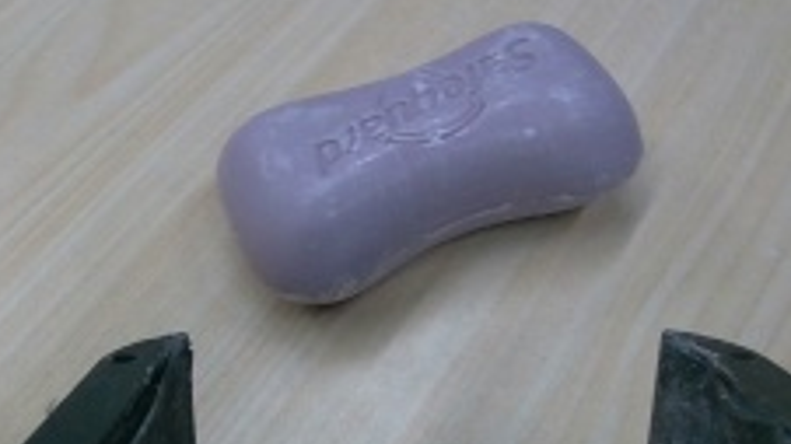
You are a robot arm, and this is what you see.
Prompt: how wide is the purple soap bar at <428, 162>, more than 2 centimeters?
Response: yes

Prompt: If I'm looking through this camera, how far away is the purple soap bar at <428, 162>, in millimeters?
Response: 156 millimeters

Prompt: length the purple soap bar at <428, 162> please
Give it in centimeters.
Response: 8.8 centimeters

